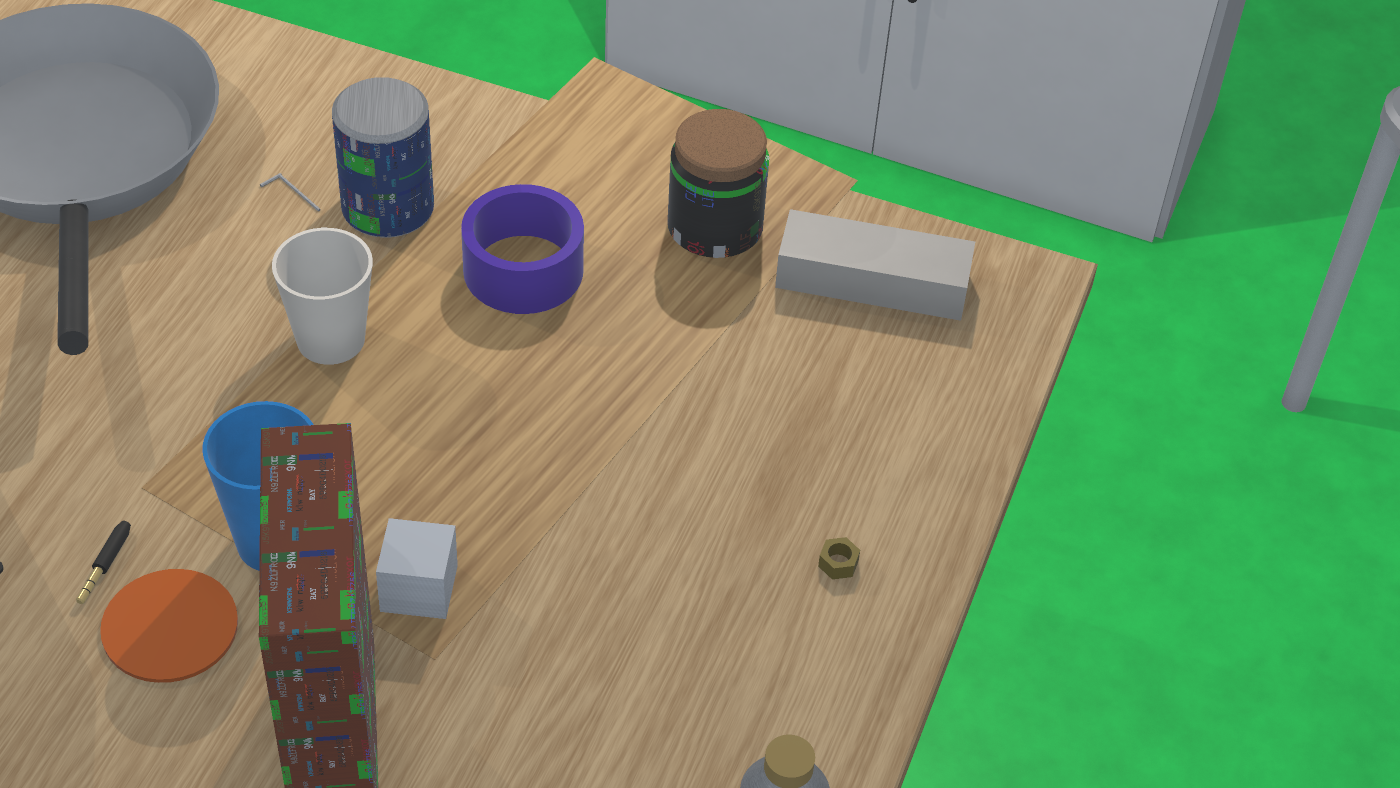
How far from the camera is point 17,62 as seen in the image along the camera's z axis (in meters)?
1.94

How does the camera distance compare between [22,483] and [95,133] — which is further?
[95,133]

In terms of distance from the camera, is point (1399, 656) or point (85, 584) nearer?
point (85, 584)

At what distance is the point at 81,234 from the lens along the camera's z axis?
176.1cm

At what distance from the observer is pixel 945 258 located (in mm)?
1803

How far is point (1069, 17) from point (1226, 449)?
0.52m

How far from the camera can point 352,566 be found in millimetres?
1342

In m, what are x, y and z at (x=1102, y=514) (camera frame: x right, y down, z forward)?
(0.442, 0.132, 2.549)

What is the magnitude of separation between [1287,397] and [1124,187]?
0.33m

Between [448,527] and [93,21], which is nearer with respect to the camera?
[448,527]

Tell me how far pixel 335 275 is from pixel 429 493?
197mm

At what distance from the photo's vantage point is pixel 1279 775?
2.34m

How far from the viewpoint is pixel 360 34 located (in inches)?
118.73

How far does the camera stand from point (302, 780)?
1.43 meters

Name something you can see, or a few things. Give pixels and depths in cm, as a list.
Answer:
- block (874, 264): 179.5 cm
- coaster (169, 625): 158.6 cm

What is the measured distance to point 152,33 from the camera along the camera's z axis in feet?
6.36

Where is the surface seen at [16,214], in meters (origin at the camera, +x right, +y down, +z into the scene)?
(-0.538, -0.141, 1.826)

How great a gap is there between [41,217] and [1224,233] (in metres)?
1.55
